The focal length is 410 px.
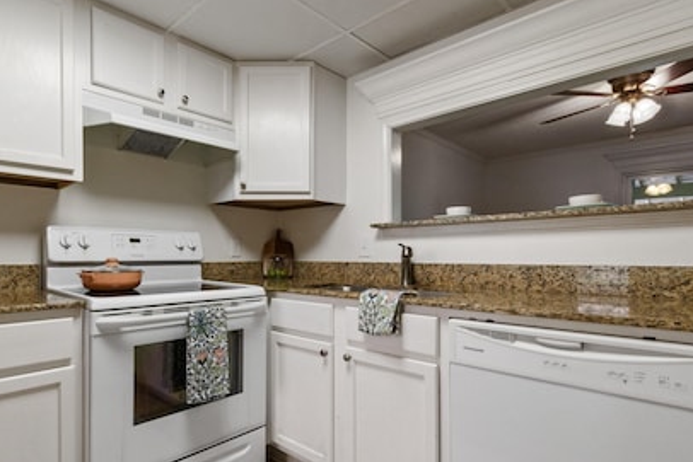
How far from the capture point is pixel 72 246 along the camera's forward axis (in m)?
1.72

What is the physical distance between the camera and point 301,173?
2.27 metres

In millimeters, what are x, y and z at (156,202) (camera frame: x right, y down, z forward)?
(-1063, -151, 2172)

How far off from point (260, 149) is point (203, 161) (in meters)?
0.39

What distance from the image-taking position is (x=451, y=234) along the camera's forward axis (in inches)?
83.9

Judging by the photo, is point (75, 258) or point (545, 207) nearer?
point (75, 258)

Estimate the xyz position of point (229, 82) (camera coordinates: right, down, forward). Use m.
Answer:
(-0.65, -0.79, 2.24)

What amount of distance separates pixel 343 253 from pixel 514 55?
129 centimetres

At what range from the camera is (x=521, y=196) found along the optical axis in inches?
204

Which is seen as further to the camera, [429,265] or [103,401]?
[429,265]

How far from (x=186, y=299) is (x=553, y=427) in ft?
4.28

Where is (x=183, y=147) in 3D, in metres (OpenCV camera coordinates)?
(-0.90, -0.44, 2.17)

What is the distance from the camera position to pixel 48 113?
155 centimetres

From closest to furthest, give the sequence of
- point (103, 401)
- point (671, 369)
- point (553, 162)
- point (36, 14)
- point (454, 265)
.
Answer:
point (671, 369)
point (103, 401)
point (36, 14)
point (454, 265)
point (553, 162)

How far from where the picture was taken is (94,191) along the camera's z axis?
1911mm

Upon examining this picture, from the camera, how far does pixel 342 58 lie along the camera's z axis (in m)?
2.36

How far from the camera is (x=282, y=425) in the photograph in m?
1.93

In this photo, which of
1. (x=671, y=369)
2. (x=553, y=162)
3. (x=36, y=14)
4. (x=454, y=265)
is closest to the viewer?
(x=671, y=369)

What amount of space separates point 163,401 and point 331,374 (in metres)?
0.72

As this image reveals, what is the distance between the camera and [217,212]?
2474 millimetres

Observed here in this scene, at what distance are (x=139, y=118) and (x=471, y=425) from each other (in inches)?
71.4

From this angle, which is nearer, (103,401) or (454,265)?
(103,401)

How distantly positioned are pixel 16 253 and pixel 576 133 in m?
4.65
